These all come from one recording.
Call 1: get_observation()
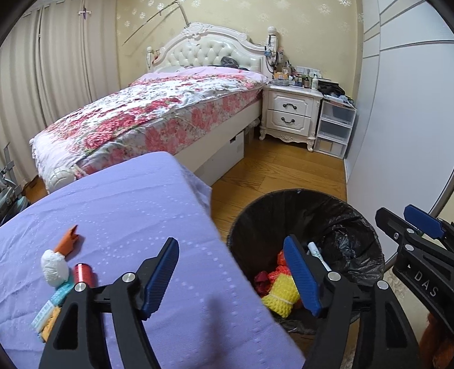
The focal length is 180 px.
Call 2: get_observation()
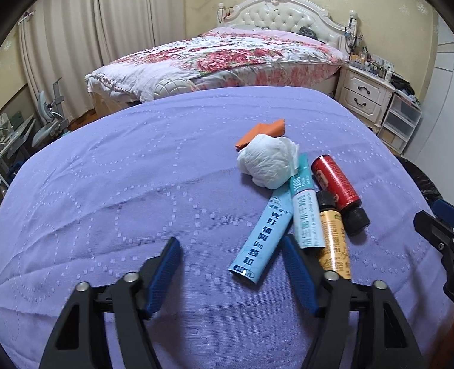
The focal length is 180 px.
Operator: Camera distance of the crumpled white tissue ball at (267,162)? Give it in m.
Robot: 0.132 m from the camera.
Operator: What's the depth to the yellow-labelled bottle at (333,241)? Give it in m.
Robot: It's about 0.094 m away.
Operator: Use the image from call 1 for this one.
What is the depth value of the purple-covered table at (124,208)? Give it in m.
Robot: Its depth is about 0.221 m.
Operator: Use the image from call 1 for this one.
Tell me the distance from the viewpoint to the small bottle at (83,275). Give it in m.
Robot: Maybe 0.124 m.
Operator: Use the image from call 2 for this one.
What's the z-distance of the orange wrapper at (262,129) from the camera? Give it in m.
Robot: 0.178 m from the camera.
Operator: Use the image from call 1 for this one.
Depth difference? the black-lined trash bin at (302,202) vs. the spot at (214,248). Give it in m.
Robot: Around 0.180 m, I think.
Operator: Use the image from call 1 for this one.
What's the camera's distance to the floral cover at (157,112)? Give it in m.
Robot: That's 0.648 m.
